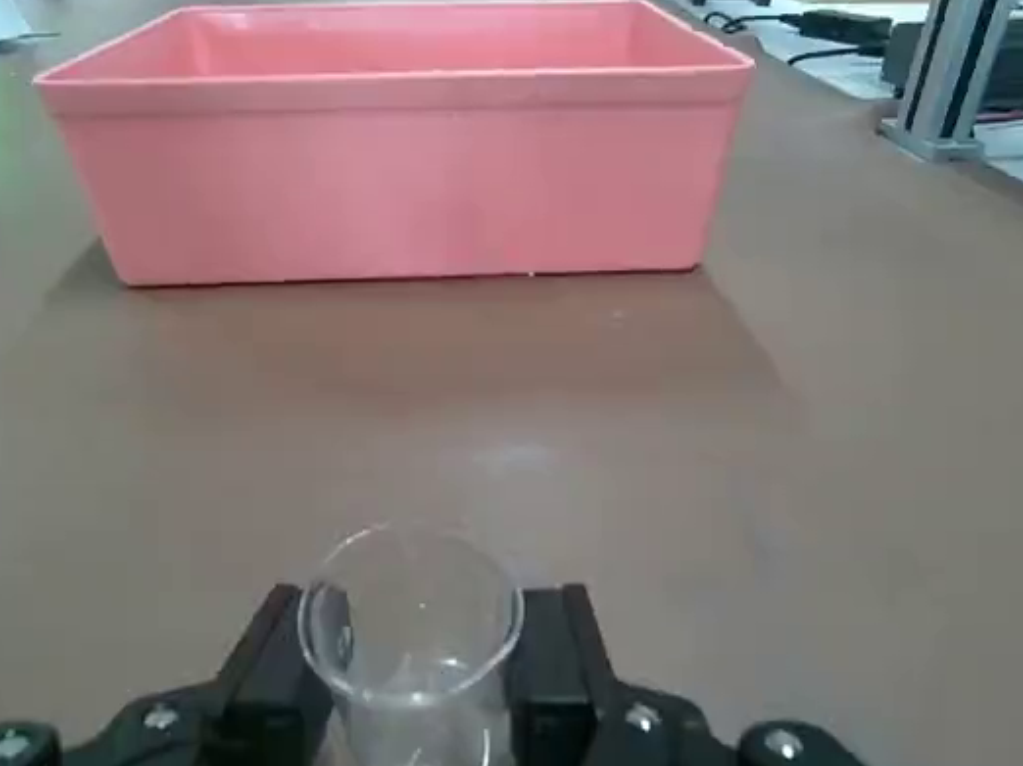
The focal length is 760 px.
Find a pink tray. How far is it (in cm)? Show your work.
Position in the image: (283, 142)
Edges: (69, 150), (733, 129)
Apparent size = sqrt((733 - 69)^2 + (150 - 129)^2) = 664 px
Physical size ≈ 30.0 cm
Distance = focal length * physical size / apparent size = 760 * 30.0 / 664 = 34.3 cm
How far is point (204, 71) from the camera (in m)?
0.531
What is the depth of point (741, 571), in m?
0.224
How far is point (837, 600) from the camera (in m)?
0.215
